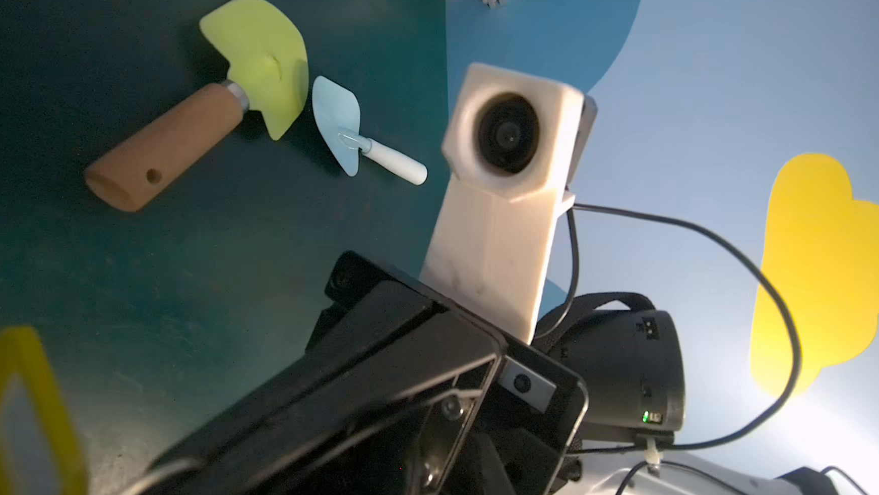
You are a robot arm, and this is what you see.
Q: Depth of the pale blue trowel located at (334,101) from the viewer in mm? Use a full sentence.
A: The depth of the pale blue trowel located at (334,101) is 286 millimetres.
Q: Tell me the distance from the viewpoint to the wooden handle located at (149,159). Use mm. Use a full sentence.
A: From the look of it, the wooden handle located at (149,159) is 154 millimetres from the camera.
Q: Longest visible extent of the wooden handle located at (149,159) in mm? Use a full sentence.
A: Judging from the image, the wooden handle located at (149,159) is about 79 millimetres long.
